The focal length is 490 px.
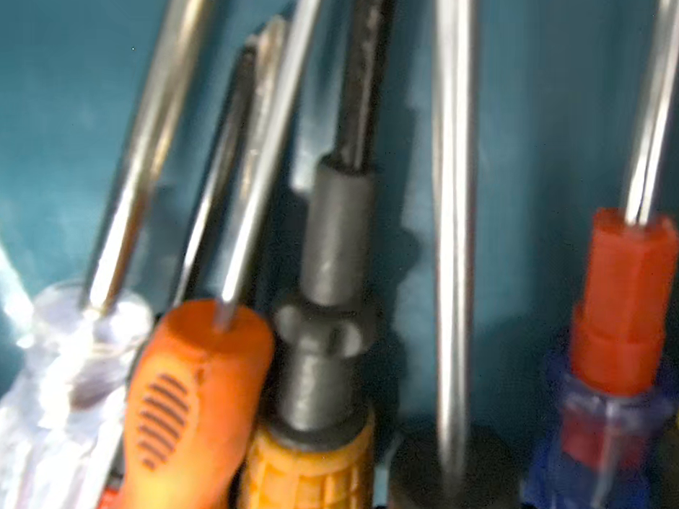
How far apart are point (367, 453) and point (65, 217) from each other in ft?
0.218

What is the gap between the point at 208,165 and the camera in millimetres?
86

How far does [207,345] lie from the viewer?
0.086 meters

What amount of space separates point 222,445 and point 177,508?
0.55 inches

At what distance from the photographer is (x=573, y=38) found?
0.233 feet

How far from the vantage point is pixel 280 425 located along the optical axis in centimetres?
9.2

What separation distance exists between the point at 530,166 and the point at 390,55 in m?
0.030

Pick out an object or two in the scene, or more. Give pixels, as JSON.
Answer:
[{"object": "black-handled screwdriver", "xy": [447, 481]}]

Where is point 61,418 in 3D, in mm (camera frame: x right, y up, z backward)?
(-46, -26, -98)

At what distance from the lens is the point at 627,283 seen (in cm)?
6.7

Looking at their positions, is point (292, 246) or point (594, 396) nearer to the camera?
point (594, 396)

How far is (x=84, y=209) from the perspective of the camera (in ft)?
0.323

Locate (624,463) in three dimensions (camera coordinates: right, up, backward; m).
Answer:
(0.047, -0.033, -0.072)

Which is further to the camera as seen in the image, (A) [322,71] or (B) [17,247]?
(B) [17,247]

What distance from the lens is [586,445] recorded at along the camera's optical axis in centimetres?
7.5

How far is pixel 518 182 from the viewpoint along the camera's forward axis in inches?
3.26
